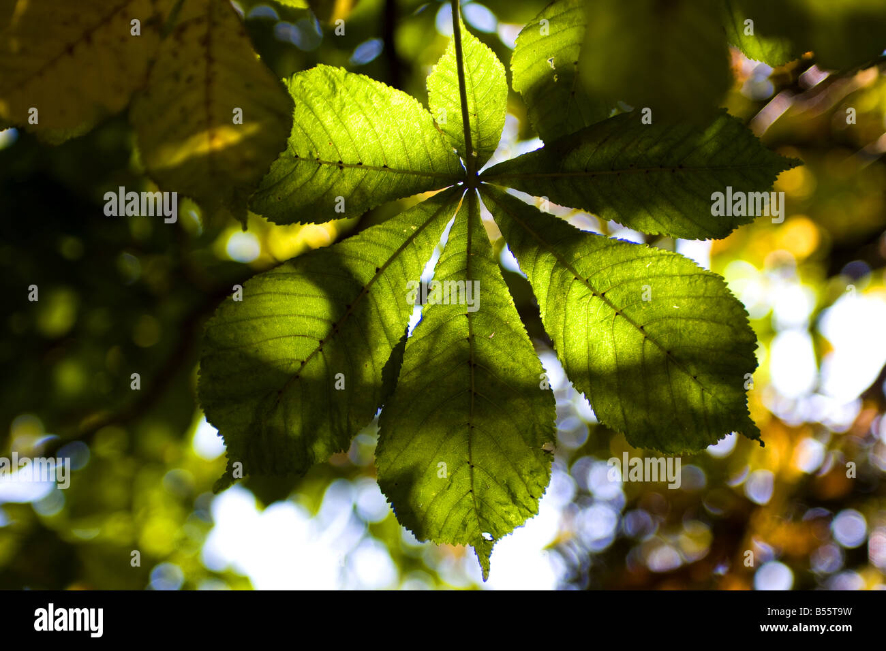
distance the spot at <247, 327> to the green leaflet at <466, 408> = 104 mm
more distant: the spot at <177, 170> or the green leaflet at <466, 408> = the green leaflet at <466, 408>
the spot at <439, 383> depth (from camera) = 345 mm
